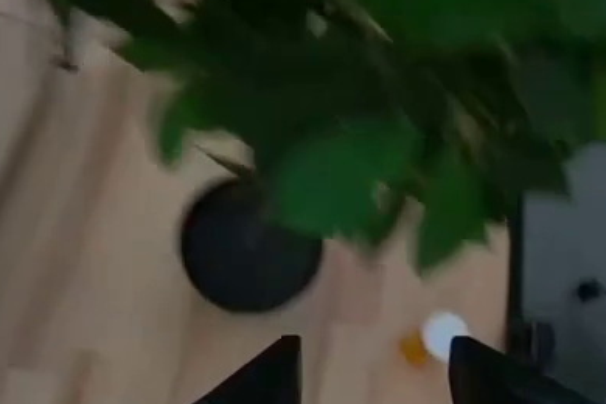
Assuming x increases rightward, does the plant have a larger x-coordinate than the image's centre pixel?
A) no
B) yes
B
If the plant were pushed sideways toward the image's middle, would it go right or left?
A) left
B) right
A
